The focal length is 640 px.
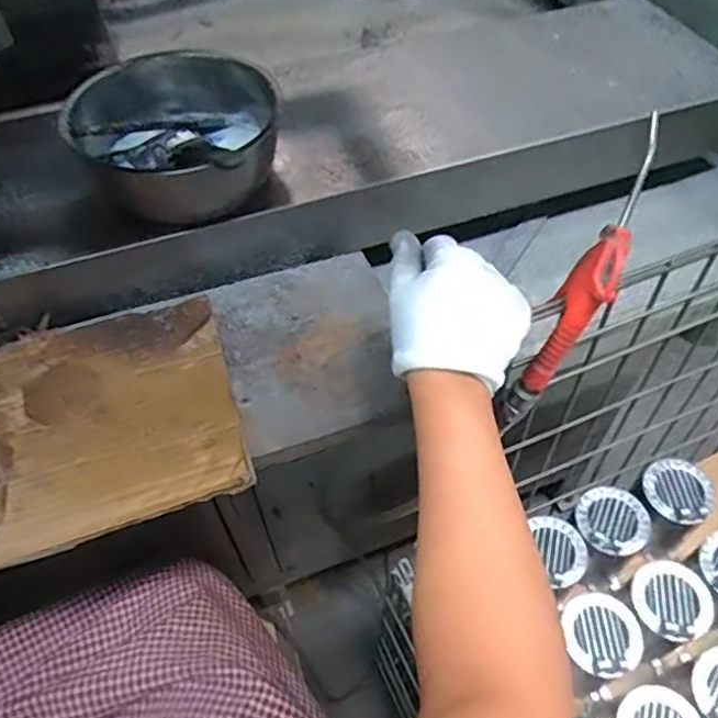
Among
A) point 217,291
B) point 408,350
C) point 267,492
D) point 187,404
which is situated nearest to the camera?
point 408,350

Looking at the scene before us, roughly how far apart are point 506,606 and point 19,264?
500 mm

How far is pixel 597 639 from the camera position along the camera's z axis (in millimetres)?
678

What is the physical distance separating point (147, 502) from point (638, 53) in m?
0.724

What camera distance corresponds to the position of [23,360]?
0.565 metres

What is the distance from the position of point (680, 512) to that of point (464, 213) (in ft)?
1.427

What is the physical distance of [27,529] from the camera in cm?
46.1

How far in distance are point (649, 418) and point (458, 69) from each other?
18.00 inches

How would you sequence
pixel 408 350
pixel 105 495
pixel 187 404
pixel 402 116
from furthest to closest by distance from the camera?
pixel 402 116 → pixel 187 404 → pixel 105 495 → pixel 408 350

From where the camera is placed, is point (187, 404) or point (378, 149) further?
point (378, 149)

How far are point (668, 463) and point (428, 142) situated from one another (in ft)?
1.632

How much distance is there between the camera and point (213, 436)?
1.661ft

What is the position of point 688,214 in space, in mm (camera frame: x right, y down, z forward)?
(417, -182, 805)

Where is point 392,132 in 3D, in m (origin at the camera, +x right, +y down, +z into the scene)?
(0.035, -0.235, 0.673)

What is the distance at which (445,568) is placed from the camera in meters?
0.346

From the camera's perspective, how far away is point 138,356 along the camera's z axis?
22.35 inches

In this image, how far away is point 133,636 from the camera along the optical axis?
22.43 inches

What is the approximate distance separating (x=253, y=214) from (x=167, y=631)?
1.270 feet

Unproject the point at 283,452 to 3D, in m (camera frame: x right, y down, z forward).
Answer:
(-0.060, 0.075, 0.511)

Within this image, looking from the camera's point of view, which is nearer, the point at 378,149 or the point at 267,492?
the point at 378,149

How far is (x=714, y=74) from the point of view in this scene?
72.5 centimetres

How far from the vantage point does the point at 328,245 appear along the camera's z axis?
658 millimetres

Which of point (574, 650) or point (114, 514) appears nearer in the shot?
point (114, 514)
